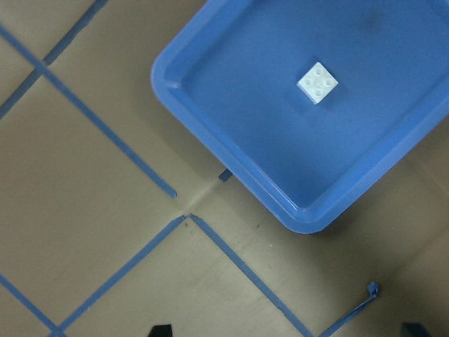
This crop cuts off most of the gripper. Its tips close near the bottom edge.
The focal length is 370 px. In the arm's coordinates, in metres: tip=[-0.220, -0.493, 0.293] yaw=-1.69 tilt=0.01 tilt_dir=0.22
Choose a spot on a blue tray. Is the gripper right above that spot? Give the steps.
Blue tray: at (405, 59)
Spot straight below the gripper: (272, 214)
Offset right in the image ≈ 0.157 m
Offset up in the image ≈ 0.180 m
Image right, in the arm's axes = (cos(yaw), sin(yaw)) = (cos(-1.69), sin(-1.69)) = (-0.119, -0.993)
Image up, in the arm's axes = (-sin(yaw), cos(yaw)) = (0.993, -0.119)
Move = offset right × image right + offset up × image up = 0.157 × (-0.119, -0.993) + 0.180 × (0.993, -0.119) = (0.160, -0.177) m
Target = tip + move = (-0.220, -0.493) + (0.160, -0.177) = (-0.060, -0.670) m
Length of the move = √(0.160² + (-0.177)²) = 0.239 m
Lined up (within 0.02 m)? 0.239 ≥ 0.02, so no
